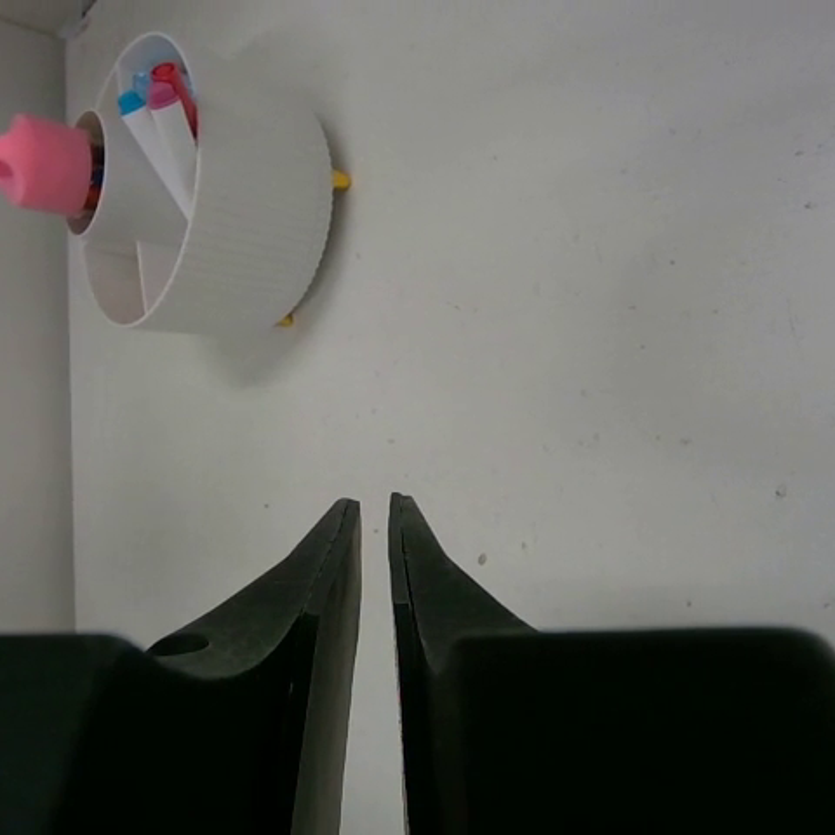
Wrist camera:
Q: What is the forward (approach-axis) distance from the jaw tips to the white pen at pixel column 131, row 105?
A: Approx. 8.9 inches
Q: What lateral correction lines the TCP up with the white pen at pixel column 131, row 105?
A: 4.5 inches to the left
